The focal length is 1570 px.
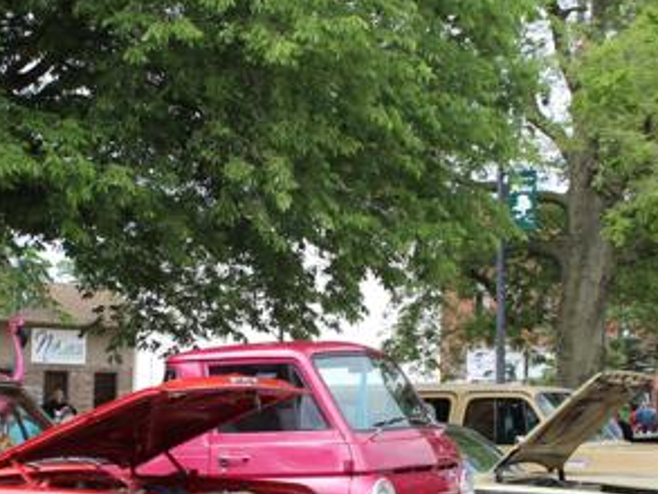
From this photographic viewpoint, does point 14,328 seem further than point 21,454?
Yes

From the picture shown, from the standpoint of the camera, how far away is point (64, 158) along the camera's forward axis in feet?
41.1

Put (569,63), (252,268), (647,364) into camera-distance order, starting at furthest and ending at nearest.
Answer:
(647,364)
(569,63)
(252,268)

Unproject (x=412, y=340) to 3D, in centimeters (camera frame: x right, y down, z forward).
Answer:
(207, 233, 3926)

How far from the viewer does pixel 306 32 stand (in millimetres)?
12113

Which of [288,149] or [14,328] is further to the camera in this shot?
[288,149]

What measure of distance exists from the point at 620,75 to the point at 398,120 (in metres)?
12.3

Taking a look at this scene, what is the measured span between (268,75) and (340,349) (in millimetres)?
2937

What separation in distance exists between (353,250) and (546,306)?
22.5 m

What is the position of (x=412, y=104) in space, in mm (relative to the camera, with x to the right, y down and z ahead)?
(743, -1277, 14319)

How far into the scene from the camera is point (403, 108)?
47.8 feet

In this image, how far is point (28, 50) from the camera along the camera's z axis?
47.1 ft

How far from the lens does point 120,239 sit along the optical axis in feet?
45.6

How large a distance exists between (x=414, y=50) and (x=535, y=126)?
14.3 meters

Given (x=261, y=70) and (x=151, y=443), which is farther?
(x=261, y=70)

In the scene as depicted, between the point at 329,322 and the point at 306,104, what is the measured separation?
4.89 metres

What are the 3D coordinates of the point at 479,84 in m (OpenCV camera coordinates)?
(1.45, -1.56, 15.39)

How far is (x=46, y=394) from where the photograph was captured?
1909 inches

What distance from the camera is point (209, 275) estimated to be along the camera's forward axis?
1647cm

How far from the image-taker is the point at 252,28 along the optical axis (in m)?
12.5

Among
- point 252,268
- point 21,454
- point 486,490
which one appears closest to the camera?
point 21,454

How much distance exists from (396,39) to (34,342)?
115ft

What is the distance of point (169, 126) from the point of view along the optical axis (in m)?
13.9
